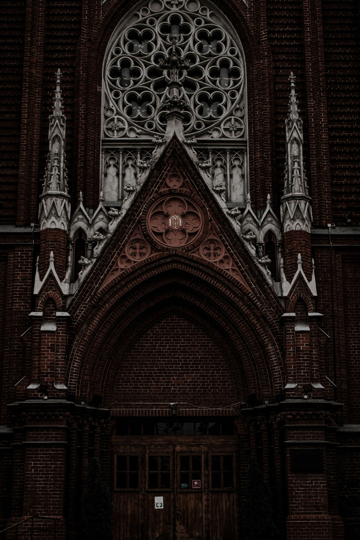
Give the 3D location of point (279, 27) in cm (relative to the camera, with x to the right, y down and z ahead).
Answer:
(276, -673, 2456)

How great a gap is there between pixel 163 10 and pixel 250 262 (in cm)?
851

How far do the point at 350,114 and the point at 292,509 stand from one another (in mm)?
10611

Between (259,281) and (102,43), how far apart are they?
8344mm

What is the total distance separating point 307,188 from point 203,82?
475 centimetres

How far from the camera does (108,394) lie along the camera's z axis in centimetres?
2142

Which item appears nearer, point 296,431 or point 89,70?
point 296,431

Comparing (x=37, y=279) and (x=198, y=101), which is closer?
(x=37, y=279)

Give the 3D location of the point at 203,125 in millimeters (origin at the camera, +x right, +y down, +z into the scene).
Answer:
(627, -3932, 24022)

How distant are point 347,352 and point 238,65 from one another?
8.54 meters

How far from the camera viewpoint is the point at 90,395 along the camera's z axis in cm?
2079

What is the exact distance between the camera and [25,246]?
22.0 metres

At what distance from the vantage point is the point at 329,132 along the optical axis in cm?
2355

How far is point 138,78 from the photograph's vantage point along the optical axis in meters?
24.4

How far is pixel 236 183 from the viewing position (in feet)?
77.2

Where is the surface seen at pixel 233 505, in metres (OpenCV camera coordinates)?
(1.26, 5.54, 20.89)

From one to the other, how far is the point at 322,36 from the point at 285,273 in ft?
24.4

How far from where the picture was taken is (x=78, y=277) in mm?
21202

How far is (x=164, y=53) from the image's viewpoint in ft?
80.6

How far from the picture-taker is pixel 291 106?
2238 centimetres

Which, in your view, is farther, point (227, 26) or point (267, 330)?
point (227, 26)
